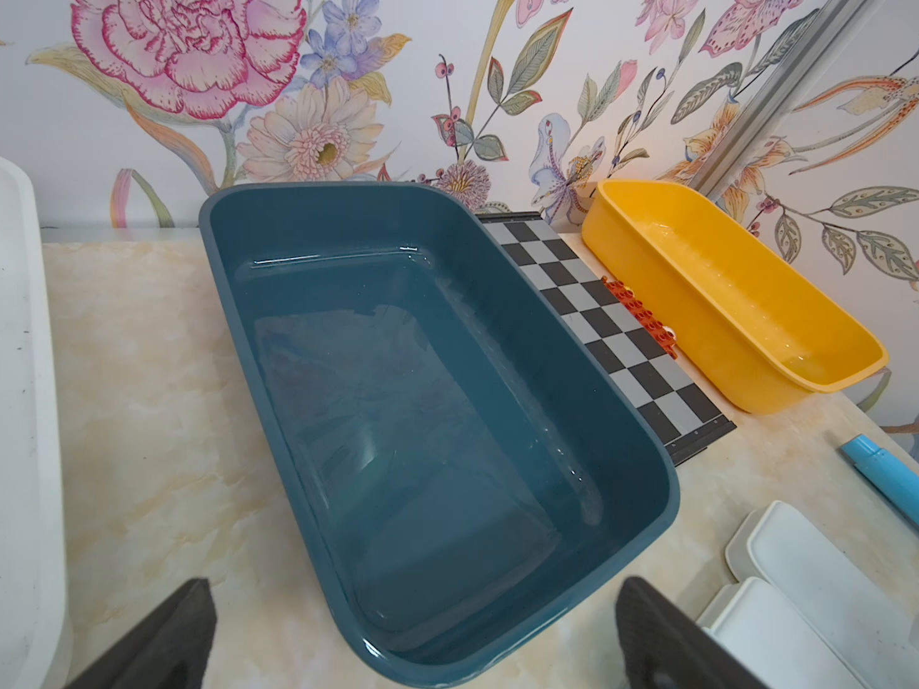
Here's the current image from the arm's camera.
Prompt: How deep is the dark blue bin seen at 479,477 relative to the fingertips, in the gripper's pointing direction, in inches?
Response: 7.2 inches

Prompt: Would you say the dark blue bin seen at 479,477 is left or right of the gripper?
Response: right

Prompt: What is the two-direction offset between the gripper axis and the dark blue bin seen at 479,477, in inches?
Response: right by 1.8 inches, then down by 4.9 inches

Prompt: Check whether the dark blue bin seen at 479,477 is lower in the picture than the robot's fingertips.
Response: no

